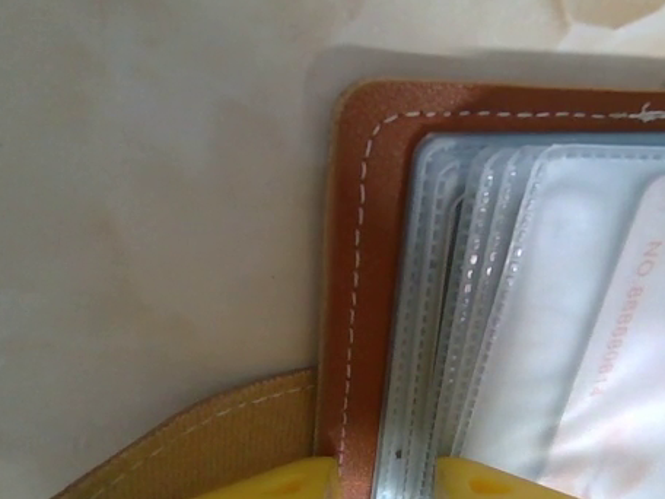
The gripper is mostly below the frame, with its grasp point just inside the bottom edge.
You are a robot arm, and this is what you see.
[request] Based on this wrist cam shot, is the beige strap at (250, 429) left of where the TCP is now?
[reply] yes
